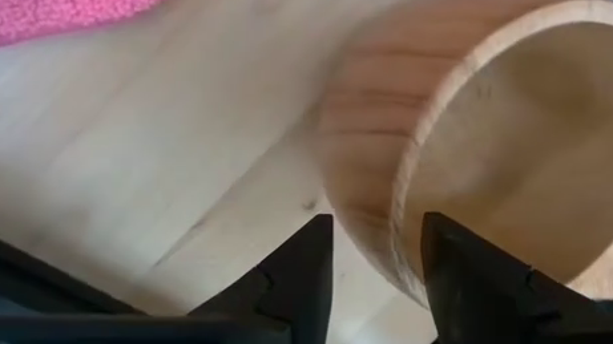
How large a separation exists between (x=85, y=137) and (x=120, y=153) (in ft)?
0.04

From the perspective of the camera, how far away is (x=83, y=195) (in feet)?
0.47

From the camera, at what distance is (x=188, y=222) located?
0.515ft

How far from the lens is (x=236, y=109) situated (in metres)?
0.14

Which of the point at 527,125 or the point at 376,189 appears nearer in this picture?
the point at 376,189

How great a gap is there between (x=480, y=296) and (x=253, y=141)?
99mm

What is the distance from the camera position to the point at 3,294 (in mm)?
133

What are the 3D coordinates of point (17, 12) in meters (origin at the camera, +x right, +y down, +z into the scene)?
(-0.068, -0.038, 0.102)

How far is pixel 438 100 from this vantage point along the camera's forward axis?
0.09 metres

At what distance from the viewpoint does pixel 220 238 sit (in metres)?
0.16

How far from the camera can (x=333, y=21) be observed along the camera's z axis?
0.14 metres

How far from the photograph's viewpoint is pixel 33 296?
139 millimetres

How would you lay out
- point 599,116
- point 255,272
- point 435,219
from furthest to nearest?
point 599,116
point 435,219
point 255,272

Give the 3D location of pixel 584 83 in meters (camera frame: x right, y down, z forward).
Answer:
(0.085, -0.027, 0.125)

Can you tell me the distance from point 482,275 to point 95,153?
0.391 ft

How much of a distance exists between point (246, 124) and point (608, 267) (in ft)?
0.40

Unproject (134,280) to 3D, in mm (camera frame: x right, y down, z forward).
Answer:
(-62, 40, 161)

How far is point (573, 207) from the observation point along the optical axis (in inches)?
5.23

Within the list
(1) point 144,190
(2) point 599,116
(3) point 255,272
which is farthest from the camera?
(1) point 144,190

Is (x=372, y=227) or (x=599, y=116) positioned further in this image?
(x=599, y=116)

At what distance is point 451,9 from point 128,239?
0.416 ft
